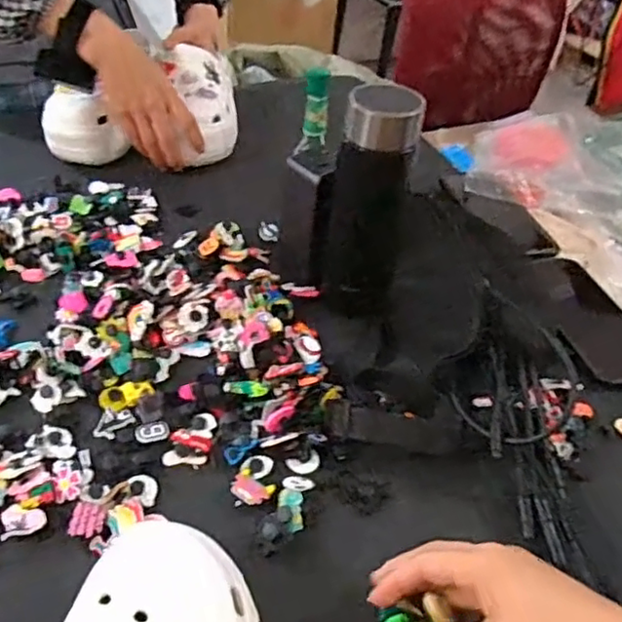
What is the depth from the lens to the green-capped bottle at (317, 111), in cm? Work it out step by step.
Opposite edges: (324, 68), (319, 144)
True size parallel to the image plane ≈ 7.3 cm
Apparent size = √((324 - 319)² + (144 - 68)²) = 76 px
Focal length ≈ 620 px
Depth = focal length × true size / apparent size = 620 × 7.3 / 76 = 59.6 cm
